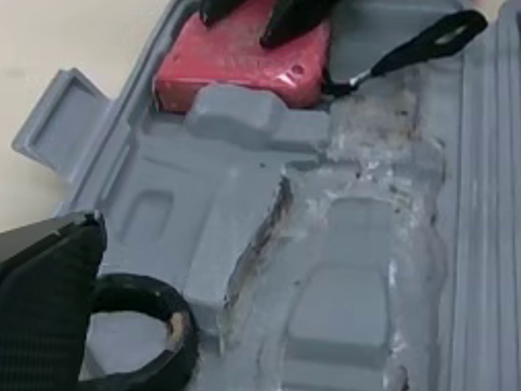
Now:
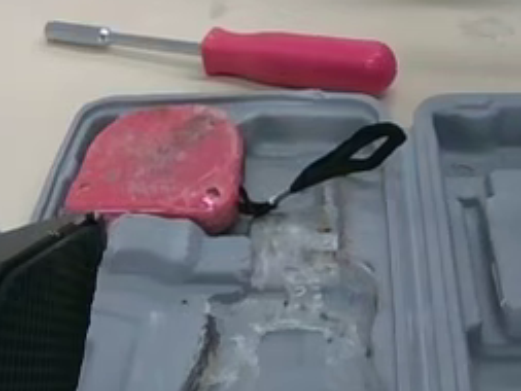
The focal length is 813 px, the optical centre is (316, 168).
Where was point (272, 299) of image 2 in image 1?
[346, 170]
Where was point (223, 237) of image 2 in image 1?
[304, 111]
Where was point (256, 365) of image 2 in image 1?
[325, 225]
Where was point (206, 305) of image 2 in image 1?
[283, 169]
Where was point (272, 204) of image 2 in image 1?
[353, 86]
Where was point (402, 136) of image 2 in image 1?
[484, 24]
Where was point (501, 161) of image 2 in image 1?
out of view
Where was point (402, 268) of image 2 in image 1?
[472, 149]
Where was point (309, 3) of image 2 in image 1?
out of view
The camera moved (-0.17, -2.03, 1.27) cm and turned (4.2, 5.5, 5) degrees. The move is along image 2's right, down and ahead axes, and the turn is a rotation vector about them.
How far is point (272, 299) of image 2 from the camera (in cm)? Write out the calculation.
In image 1: (346, 170)
Lens distortion: small
With the camera's turn undone = (346, 170) rotated by (-4.2, -5.5, -5) degrees = (271, 230)
Parallax in y = 230 - 299 = -69 px
Pixels from centre = 230 - 168 = 62 px
Depth = (focal length × move down - pixels from centre × move ahead) / parallax = (813 × (-2.03) - 62 × 1.27) / (-69) = (-1650.39 - 78.74) / (-69) = -1729.13 / (-69) = 25.1 cm
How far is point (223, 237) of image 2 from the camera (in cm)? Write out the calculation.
In image 1: (304, 111)
Lens distortion: small
With the camera's turn undone = (304, 111) rotated by (-4.2, -5.5, -5) degrees = (223, 175)
Parallax in y = 175 - 237 = -62 px
Pixels from centre = 175 - 168 = 7 px
Depth = (focal length × move down - pixels from centre × move ahead) / parallax = (813 × (-2.03) - 7 × 1.27) / (-62) = (-1650.39 - 8.89) / (-62) = -1659.28 / (-62) = 26.8 cm
